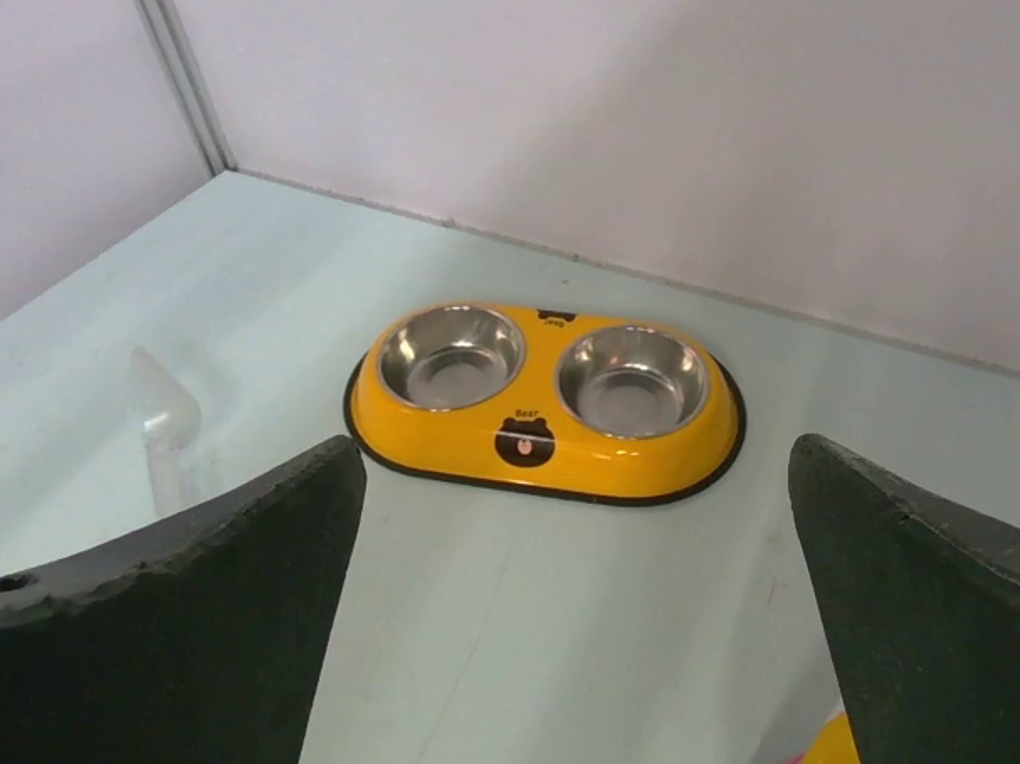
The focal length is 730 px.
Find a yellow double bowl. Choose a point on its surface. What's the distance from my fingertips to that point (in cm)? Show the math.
Where the fingertips would meet: pixel (572, 449), depth ≈ 14.9 cm
Yellow double bowl: pixel (518, 398), depth ≈ 63.7 cm
Ahead = object depth - fingertip depth = 63.7 - 14.9 = 48.8 cm
Right of the fingertips ≈ -5.0 cm
Down from the fingertips ≈ 1.4 cm
Straight-line distance = sqrt(ahead^2 + right^2 + down^2) = sqrt(48.8^2 + (-5.0)^2 + 1.4^2) = 49.1 cm
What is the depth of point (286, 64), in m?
0.872
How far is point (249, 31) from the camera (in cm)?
86.1
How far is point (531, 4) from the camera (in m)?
0.691
